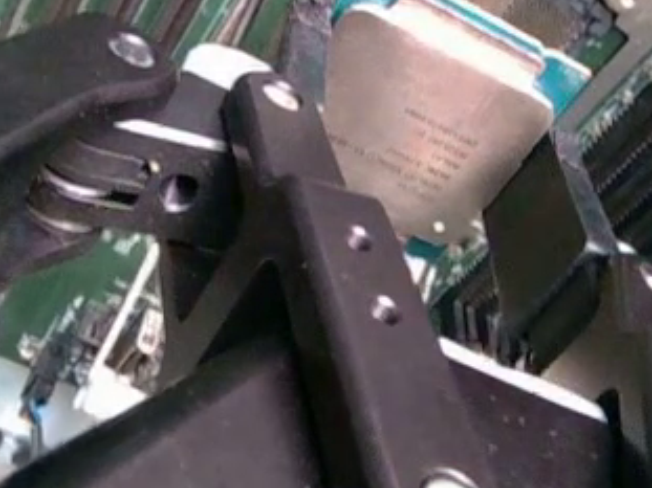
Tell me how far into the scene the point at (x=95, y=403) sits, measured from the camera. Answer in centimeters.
16.9 centimeters
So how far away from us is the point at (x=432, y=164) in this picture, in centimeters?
15.0 centimeters
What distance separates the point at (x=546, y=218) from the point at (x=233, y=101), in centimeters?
5.8 centimeters
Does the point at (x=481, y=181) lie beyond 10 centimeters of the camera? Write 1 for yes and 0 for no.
1
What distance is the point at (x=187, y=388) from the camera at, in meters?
0.070 meters
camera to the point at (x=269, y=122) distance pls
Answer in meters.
0.102 meters
